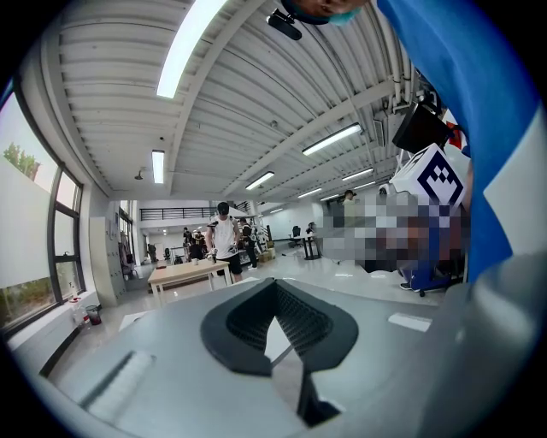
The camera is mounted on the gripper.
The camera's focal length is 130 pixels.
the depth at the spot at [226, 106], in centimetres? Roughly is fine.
146 centimetres
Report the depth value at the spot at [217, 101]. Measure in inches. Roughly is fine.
53 inches
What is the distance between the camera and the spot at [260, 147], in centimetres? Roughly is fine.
264 centimetres
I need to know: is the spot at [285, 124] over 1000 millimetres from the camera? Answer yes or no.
yes
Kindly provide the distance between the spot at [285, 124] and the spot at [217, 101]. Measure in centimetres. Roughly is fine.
123 centimetres
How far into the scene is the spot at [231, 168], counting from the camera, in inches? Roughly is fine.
130 inches
